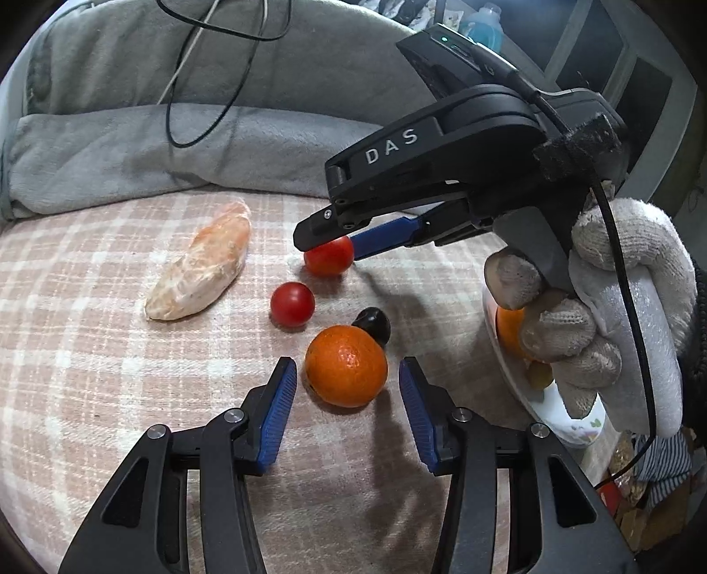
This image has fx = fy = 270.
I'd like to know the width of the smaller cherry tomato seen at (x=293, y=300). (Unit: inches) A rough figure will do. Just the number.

1

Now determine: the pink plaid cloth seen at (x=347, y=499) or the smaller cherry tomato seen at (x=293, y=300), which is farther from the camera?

smaller cherry tomato

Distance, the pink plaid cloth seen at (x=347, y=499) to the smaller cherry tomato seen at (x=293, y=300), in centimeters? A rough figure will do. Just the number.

10

